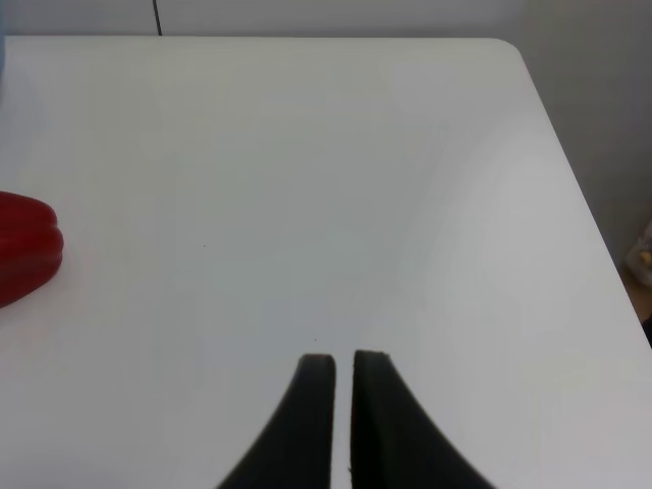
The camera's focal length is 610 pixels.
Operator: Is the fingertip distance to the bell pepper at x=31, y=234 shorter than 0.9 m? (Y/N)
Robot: Y.
